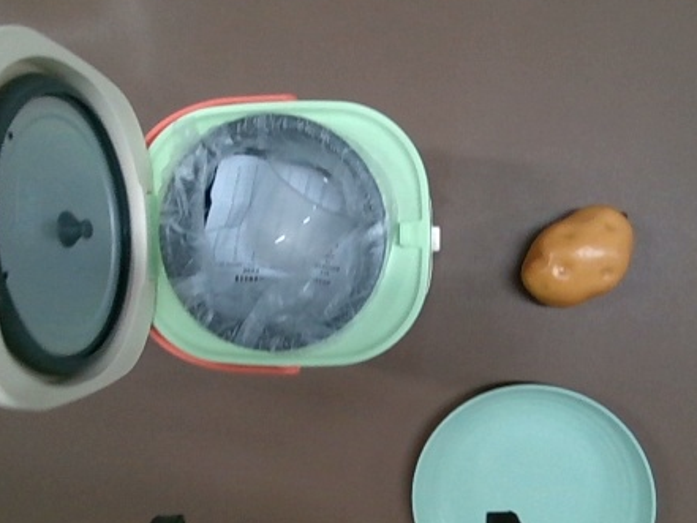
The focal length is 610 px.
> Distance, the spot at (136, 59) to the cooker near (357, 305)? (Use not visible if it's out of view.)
approx. 14.3 inches
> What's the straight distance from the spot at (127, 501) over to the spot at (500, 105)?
approx. 19.7 inches
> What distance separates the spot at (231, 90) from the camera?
approx. 22.1 inches
